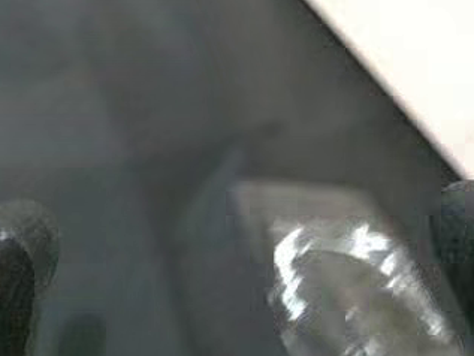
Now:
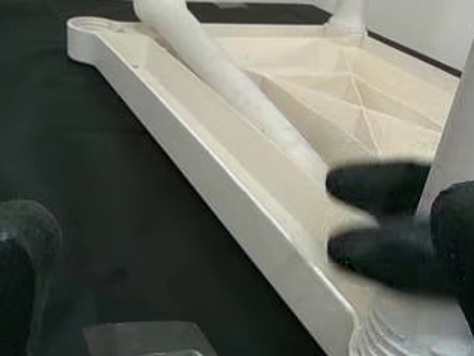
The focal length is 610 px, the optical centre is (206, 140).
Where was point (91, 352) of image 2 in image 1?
[240, 213]
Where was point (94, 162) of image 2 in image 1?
[240, 12]
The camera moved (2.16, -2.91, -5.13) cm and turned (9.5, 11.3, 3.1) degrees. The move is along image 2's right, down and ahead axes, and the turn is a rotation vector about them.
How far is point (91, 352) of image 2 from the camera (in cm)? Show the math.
In image 1: (240, 213)
Lens distortion: small
With the camera's turn undone = (240, 213) rotated by (-9.5, -11.3, -3.1) degrees = (125, 321)
Disparity in x = 125 − 91 = 34 px
Pixels from centre = 125 − 206 = -81 px
Depth = (focal length × move right − pixels from centre × move ahead) ÷ disparity = (610 × 2.16 − (-81) × (-5.13)) ÷ 34 = (1317.6 − 415.53) ÷ 34 = 902.07 ÷ 34 = 26.5 cm
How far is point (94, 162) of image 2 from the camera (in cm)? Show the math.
In image 1: (240, 12)
Lens distortion: small
With the camera's turn undone = (240, 12) rotated by (-9.5, -11.3, -3.1) degrees = (115, 116)
Disparity in y = 116 − 162 = -46 px
Pixels from centre = 116 − 140 = -24 px
Depth = (focal length × move down − pixels from centre × move ahead) ÷ disparity = (610 × (-2.91) − (-24) × (-5.13)) ÷ (-46) = (-1775.1 − 123.12) ÷ (-46) = -1898.22 ÷ (-46) = 41.3 cm
